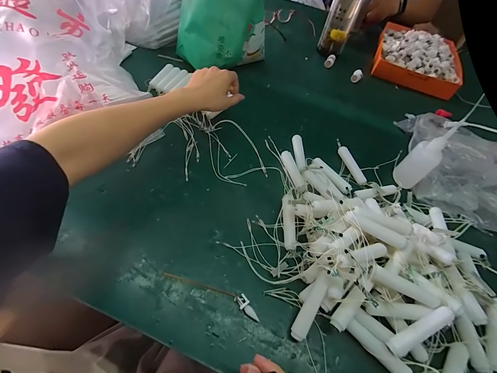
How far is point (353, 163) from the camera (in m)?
0.491
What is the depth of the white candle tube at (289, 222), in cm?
38.9
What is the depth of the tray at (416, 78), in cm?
76.1
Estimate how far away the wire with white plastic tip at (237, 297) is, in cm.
33.2
